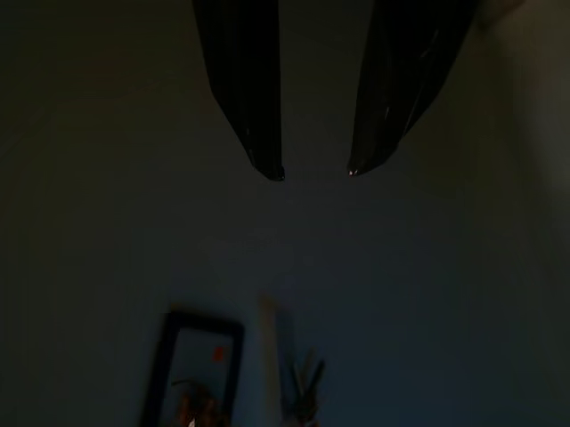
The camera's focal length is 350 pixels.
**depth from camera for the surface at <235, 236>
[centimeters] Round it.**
approximately 30 cm

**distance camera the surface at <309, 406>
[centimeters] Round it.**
approximately 27 cm

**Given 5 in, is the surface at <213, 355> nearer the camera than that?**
no

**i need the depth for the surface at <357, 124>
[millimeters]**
approximately 101 mm

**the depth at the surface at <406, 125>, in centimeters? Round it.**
approximately 8 cm

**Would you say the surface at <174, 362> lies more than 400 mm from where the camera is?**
no

